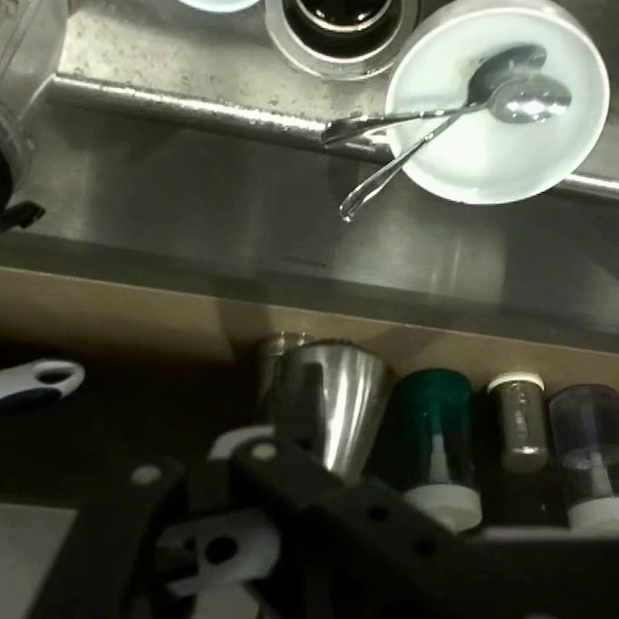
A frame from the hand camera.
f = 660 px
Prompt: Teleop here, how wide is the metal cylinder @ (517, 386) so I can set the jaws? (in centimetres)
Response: 3.8

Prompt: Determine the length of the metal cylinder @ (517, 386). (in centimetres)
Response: 8.0

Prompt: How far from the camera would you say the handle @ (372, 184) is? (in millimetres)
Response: 522

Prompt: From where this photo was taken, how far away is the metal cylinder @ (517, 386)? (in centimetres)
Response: 54.3

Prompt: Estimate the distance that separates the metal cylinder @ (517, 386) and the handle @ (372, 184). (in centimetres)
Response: 20.1

